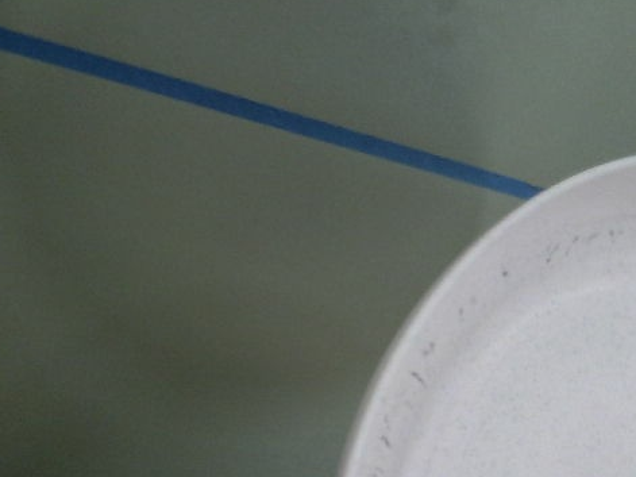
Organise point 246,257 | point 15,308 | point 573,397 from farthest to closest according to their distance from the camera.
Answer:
point 246,257 > point 15,308 > point 573,397

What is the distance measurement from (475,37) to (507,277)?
0.765 feet

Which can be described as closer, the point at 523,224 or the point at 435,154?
the point at 523,224

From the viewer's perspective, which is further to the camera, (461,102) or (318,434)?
(461,102)

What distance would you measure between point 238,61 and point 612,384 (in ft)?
0.758

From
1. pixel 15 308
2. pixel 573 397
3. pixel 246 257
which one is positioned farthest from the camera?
pixel 246 257

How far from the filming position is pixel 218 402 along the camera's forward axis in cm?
33.1

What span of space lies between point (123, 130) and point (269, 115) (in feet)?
0.247

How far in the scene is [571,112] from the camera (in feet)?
1.308

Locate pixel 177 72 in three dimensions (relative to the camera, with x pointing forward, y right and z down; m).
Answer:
(0.320, -0.071, -0.084)

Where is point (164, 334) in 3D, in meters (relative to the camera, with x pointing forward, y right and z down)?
(0.322, -0.080, 0.050)

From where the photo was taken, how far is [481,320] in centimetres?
18.3

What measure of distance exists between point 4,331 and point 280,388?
0.144 metres

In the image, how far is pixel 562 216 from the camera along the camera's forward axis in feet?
0.602

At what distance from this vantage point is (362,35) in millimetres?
351

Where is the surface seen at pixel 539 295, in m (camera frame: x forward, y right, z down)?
(0.193, 0.067, 0.017)

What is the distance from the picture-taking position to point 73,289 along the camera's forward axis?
1.006 ft

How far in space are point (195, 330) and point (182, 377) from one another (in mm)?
26

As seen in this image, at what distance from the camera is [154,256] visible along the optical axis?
1.047 feet

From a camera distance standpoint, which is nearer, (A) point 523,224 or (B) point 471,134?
(A) point 523,224

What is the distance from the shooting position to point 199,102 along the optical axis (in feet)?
1.053

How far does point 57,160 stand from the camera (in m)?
0.303

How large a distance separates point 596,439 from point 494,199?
0.663ft
